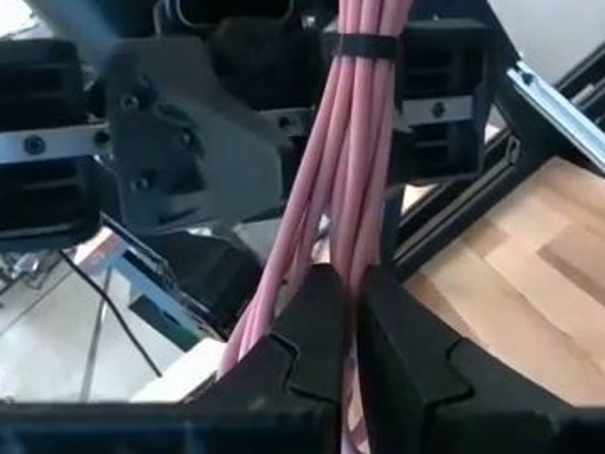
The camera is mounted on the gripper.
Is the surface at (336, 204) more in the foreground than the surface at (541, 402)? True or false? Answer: false
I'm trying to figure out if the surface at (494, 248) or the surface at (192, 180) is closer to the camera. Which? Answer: The surface at (192, 180) is closer to the camera.
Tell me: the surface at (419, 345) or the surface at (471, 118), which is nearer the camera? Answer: The surface at (419, 345) sits closer.
